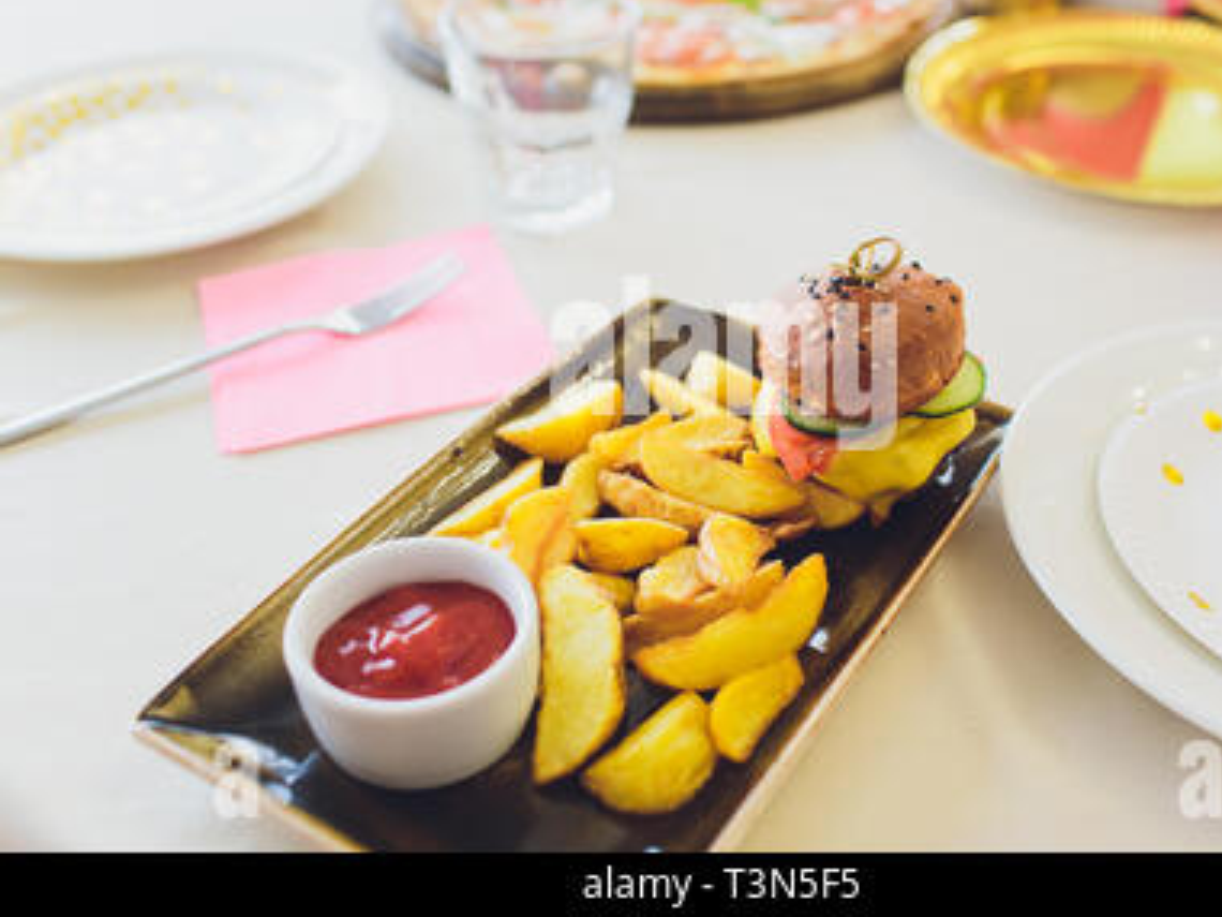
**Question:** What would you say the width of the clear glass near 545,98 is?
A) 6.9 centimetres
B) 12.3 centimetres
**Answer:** A)

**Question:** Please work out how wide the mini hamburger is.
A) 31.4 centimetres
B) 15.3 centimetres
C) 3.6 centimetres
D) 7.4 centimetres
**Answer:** D)

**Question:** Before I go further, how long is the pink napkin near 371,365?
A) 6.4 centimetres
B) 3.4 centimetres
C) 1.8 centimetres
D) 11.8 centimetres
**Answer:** D)

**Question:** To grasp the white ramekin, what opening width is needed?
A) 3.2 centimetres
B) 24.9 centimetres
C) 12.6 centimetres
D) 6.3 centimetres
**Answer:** D)

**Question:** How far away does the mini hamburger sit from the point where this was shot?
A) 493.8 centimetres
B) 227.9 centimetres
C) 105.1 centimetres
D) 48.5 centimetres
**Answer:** D)

